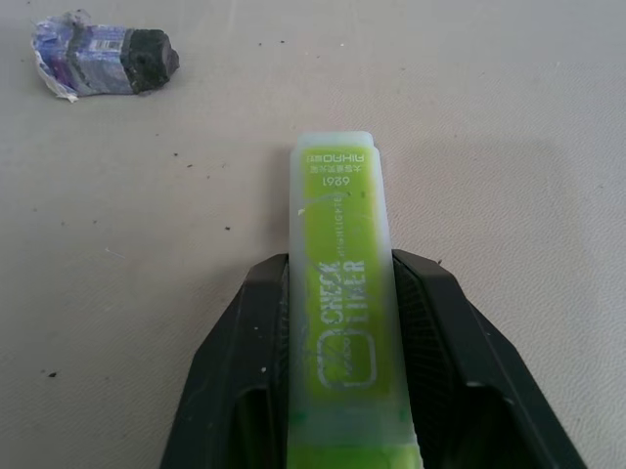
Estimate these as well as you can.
### Please give distance of the surface at (549, 62) from the light-green marker at (336, 292). In inches, please.
approximately 5.2 in

### Please give distance of the surface at (85, 423) from the surface at (580, 308). In inches, please.
approximately 4.9 in

### Please give distance of the surface at (285, 281) from the surface at (348, 356). In inches, please.
approximately 0.8 in

